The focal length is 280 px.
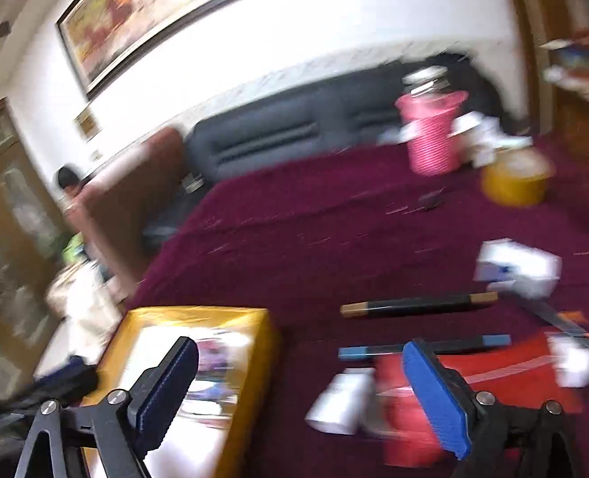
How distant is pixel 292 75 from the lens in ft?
4.686

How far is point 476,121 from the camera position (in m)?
0.433

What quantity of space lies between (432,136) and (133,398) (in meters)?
0.490

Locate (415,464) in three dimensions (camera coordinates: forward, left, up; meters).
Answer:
(0.142, -0.094, -0.171)

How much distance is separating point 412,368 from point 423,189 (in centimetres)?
38.2

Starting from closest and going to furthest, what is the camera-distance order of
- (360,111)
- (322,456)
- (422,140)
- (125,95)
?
(322,456)
(422,140)
(360,111)
(125,95)

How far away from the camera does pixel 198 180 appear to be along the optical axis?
1.610 metres

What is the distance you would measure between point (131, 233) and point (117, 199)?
20.3cm

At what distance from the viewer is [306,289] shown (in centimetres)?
33.5

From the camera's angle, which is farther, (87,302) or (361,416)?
(87,302)

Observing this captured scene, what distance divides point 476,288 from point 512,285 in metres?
0.043

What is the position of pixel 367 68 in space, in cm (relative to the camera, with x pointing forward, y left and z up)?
(132.0, -40.6, 99.1)

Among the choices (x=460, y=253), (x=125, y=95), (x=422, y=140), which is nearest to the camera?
(x=460, y=253)

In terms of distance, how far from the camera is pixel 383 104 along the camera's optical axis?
121.9 centimetres

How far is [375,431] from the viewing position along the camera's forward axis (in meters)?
0.173

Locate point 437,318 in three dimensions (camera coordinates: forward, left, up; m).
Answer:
(0.241, -0.144, -0.077)

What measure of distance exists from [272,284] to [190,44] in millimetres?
1762

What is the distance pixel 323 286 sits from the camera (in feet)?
1.083

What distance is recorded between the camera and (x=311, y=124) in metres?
1.348

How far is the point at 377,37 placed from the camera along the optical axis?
1.185 metres

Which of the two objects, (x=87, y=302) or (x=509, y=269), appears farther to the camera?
(x=87, y=302)

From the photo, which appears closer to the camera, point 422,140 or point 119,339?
point 119,339

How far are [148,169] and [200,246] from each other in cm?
121.0
